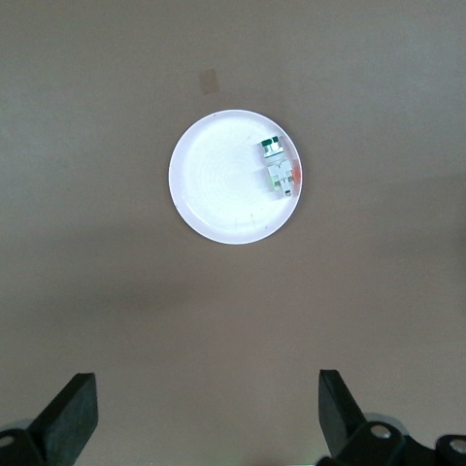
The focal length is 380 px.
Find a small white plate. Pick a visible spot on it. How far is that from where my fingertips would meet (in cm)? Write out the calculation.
Where the fingertips would meet: at (210, 379), depth ≈ 16.4 cm
Small white plate: at (223, 194), depth ≈ 54.1 cm
Forward = object depth - fingertip depth = 54.1 - 16.4 = 37.7 cm
Right of the fingertips ≈ -0.4 cm
Down from the fingertips ≈ -12.3 cm
Straight-line distance = √(forward² + right² + down²) = √(37.7² + (-0.4)² + (-12.3)²) = 39.7 cm
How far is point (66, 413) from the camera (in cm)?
12.3
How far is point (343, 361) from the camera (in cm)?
59.9
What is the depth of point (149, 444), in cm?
64.7
